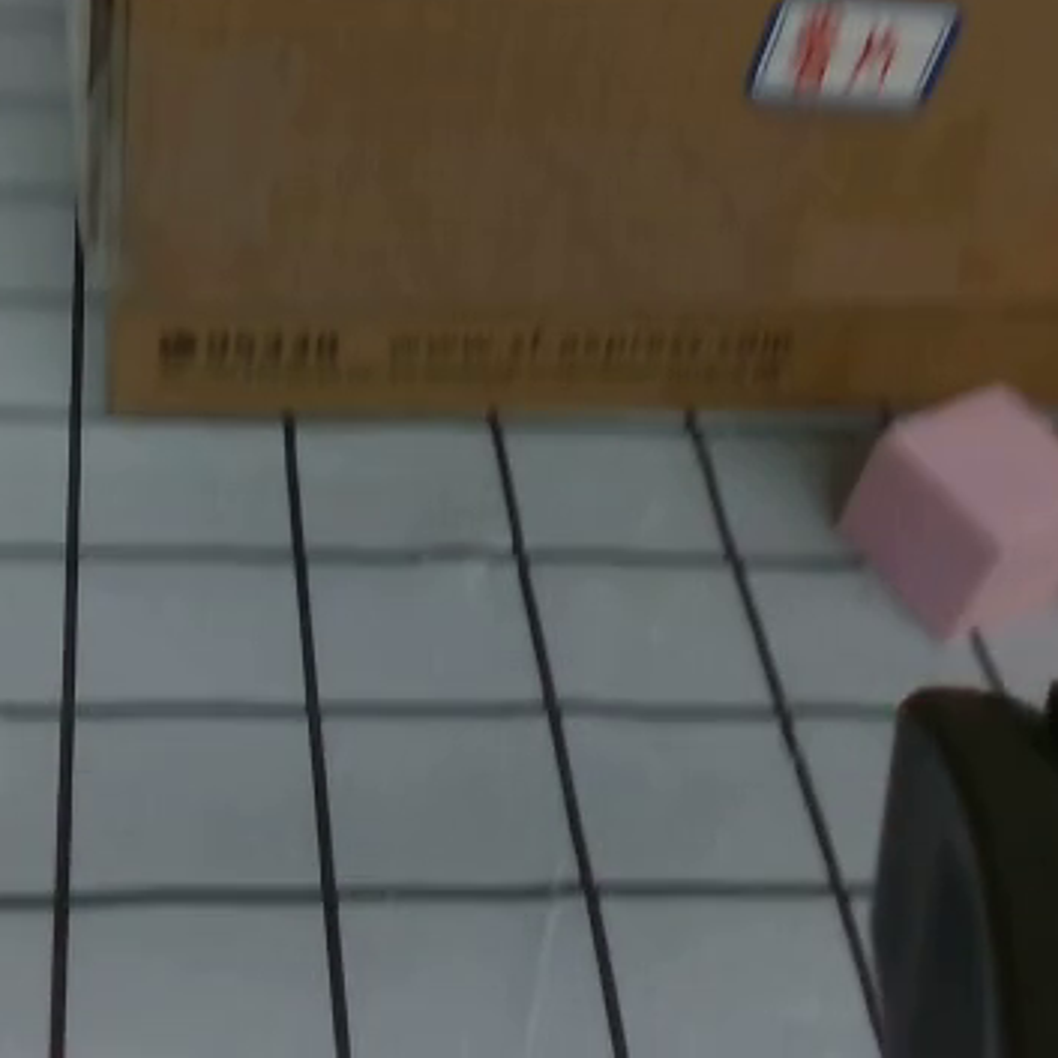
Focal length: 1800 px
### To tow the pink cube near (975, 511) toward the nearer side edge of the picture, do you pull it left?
no

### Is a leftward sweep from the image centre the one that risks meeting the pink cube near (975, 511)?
no

